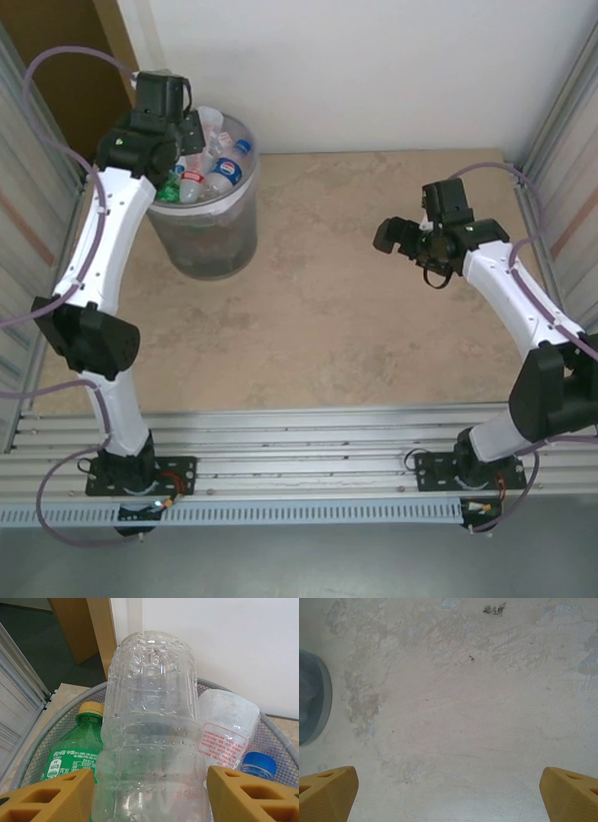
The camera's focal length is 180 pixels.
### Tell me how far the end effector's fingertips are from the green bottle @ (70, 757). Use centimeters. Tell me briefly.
Distance from the fingertips to the green bottle @ (70, 757): 8.2 cm.

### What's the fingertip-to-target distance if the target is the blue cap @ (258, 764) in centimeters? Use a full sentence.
The straight-line distance between the gripper tips and the blue cap @ (258, 764) is 14.3 cm.

